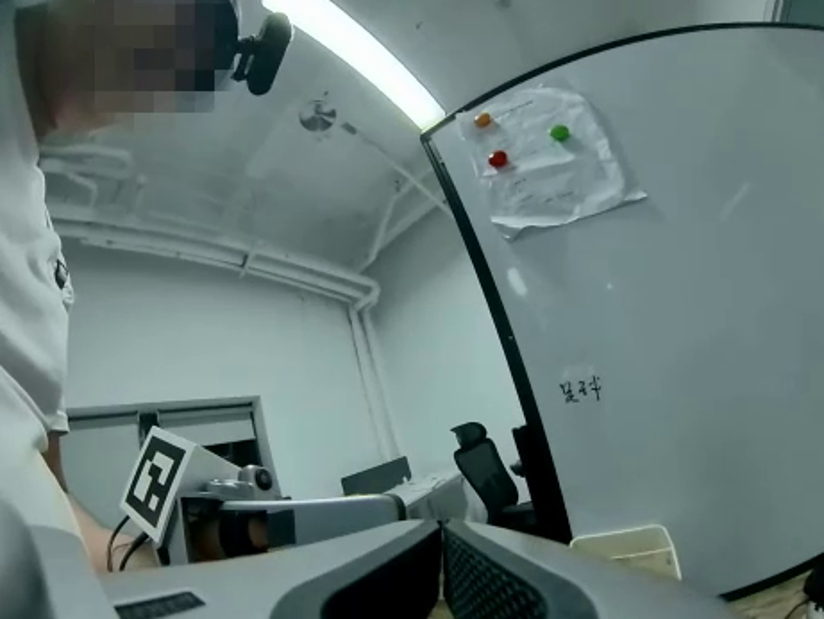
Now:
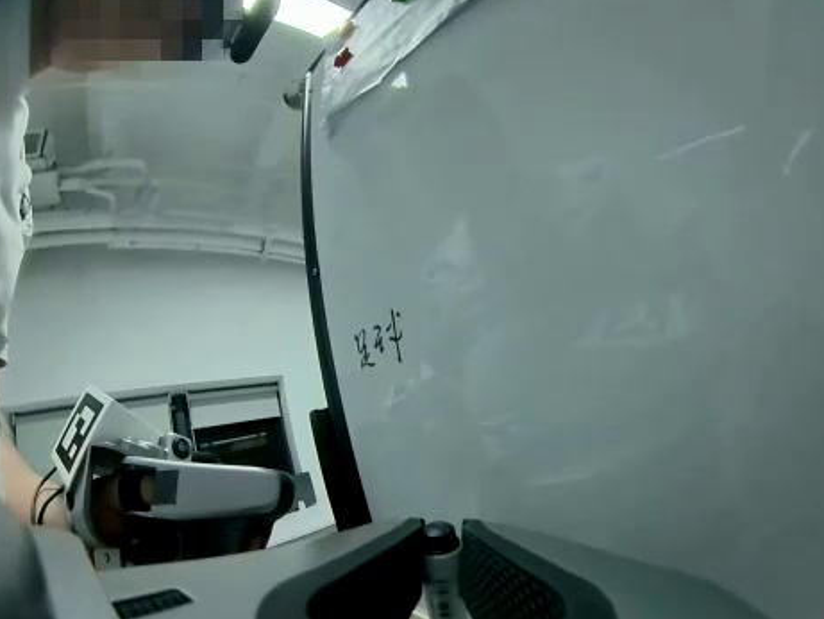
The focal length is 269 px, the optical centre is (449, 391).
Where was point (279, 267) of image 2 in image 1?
[259, 283]
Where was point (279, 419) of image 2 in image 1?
[254, 441]
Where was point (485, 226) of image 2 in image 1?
[645, 352]
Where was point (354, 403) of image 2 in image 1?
[556, 422]
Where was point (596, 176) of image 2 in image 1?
[685, 344]
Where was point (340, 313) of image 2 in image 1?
[545, 371]
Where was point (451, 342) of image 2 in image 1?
[628, 395]
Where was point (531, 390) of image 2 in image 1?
[661, 413]
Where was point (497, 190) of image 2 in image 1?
[651, 339]
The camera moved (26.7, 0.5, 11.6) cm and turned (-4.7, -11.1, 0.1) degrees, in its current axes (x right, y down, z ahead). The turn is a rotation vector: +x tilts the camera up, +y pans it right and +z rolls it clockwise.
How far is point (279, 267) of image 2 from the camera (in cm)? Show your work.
Same point in image 1: (259, 283)
Lens distortion: too large to triangulate
Estimated depth ~ 215.2 cm
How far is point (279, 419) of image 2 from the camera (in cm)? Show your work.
Same point in image 1: (254, 441)
Lens distortion: too large to triangulate
Estimated depth ~ 207.6 cm
